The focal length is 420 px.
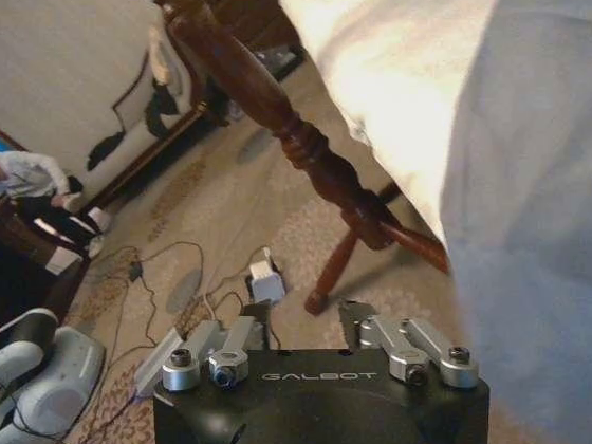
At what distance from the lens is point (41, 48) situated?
3.060 metres

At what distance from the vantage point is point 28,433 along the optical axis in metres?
1.506

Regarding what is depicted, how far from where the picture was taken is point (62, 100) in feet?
10.773

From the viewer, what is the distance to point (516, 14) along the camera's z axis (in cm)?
41.9

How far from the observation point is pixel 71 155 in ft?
11.339

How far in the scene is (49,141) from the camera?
3.376 meters

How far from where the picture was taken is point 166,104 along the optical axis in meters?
2.926
